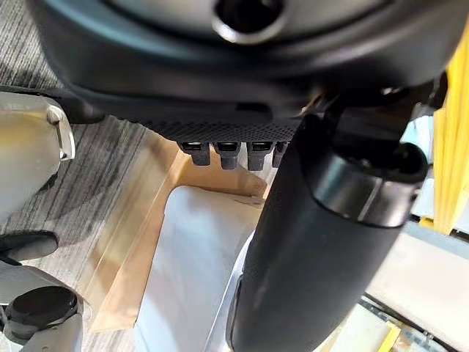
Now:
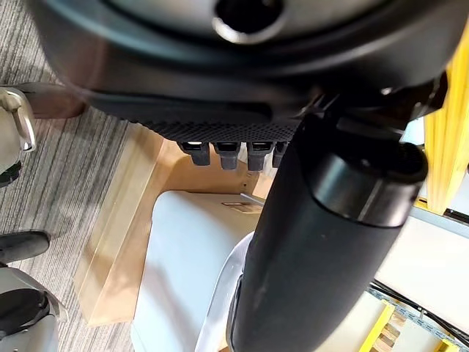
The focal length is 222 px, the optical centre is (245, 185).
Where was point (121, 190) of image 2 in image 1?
[133, 195]
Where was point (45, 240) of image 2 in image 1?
[54, 241]
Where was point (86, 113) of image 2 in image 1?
[106, 120]
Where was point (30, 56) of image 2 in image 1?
hidden
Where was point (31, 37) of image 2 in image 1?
hidden
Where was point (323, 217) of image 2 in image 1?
on the gripper
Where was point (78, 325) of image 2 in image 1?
hidden
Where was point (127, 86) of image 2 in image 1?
on the gripper
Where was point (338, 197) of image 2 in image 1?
on the gripper
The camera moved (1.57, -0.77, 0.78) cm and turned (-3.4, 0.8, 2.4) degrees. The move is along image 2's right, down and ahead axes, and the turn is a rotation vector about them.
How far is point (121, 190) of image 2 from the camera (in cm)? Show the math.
In image 1: (133, 195)
Lens distortion: small
With the camera's turn undone = (133, 195) rotated by (3.4, -0.8, -2.4) degrees = (130, 187)
Shift in x = 130 - 121 = 9 px, too small to triangulate
Depth ≈ 53.3 cm
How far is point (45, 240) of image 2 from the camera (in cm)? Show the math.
In image 1: (54, 241)
Lens distortion: small
With the camera's turn undone = (54, 241) rotated by (3.4, -0.8, -2.4) degrees = (54, 236)
Shift in x = 54 - 45 = 9 px, too small to triangulate
Depth ≈ 51.3 cm
